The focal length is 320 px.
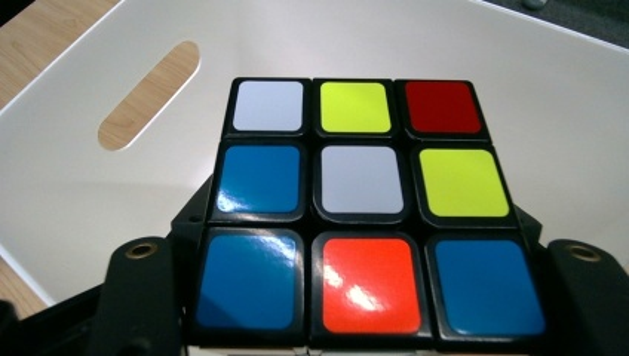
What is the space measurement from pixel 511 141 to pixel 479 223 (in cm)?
15.5

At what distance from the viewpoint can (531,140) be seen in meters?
0.171

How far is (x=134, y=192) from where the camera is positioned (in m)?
0.208

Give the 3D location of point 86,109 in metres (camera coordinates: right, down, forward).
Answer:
(-0.116, -0.035, 0.163)

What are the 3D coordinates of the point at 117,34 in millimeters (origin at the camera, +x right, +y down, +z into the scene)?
(-98, -72, 161)

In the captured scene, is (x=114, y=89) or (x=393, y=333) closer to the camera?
(x=393, y=333)

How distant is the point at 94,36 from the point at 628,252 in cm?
26.3

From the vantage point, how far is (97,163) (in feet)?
0.590

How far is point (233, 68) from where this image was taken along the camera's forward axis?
239 mm

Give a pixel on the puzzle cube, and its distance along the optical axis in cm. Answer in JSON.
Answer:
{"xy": [361, 206], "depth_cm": 5.4}

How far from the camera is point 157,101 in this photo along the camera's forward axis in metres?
0.319

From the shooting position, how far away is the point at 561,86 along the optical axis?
0.142 metres

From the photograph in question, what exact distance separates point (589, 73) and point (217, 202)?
15.8 centimetres

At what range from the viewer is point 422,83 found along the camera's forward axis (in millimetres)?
69

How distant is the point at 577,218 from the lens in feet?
0.573

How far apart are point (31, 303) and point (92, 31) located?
0.227 m

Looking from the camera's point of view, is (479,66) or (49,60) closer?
(479,66)

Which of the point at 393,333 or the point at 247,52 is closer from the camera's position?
the point at 393,333
